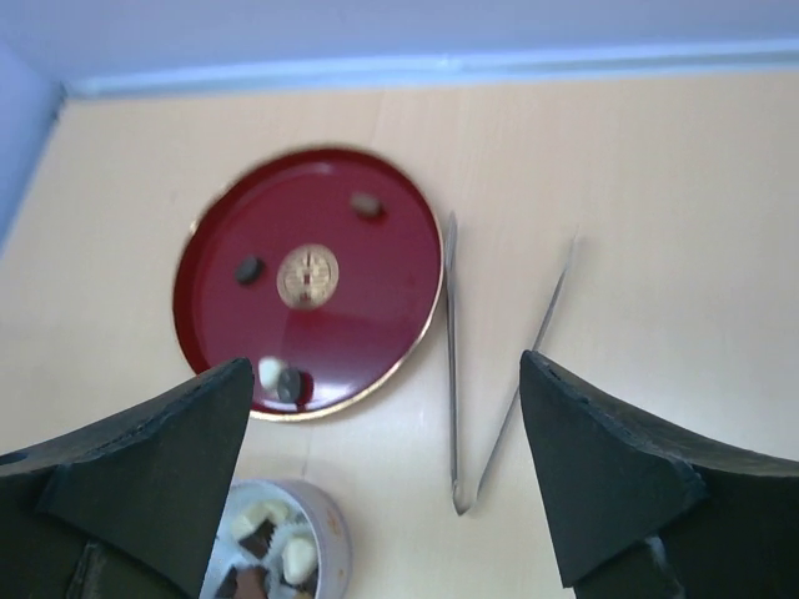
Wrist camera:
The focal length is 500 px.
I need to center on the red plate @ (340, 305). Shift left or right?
Pretty sure it's left.
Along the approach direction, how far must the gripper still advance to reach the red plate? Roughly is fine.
About 24 centimetres, forward only.
